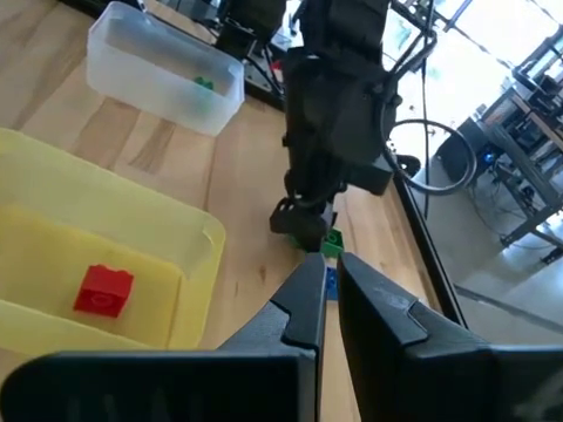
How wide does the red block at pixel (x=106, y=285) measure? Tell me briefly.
About 3.1 cm across.
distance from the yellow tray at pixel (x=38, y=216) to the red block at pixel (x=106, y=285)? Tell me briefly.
~9.7 cm
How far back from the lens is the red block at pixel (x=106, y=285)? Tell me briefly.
Around 27.1 cm.
